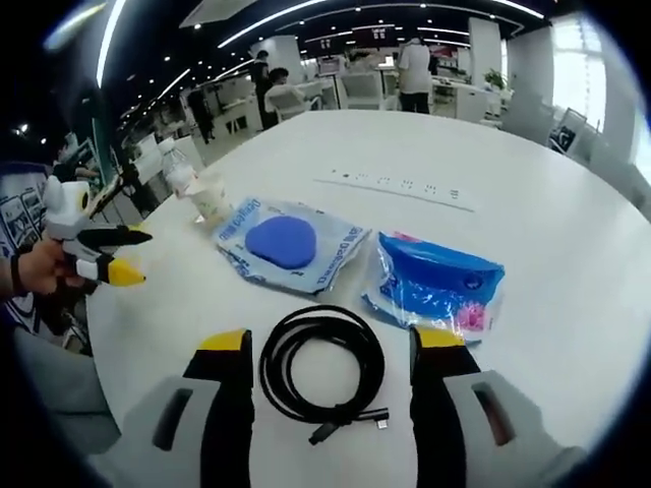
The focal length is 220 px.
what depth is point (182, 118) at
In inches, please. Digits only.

147.1

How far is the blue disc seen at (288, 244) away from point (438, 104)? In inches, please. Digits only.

127.9

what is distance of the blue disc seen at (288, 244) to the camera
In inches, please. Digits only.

10.5

